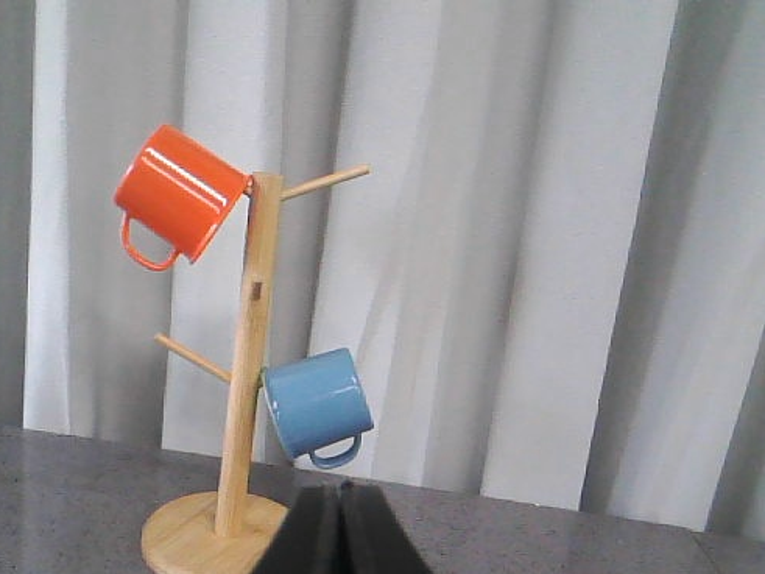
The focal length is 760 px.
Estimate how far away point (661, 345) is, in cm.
68.3
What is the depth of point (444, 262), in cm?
67.3
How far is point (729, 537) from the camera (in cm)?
71.9
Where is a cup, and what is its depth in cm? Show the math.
Location: (315, 398)
Endpoints: (274, 427), (363, 397)
Size in pixels = √((363 - 274)² + (427 - 397)²) = 94 px
True size ≈ 6.7 cm
Depth = focal length × true size / size in pixels = 760 × 6.7 / 94 = 54.2 cm
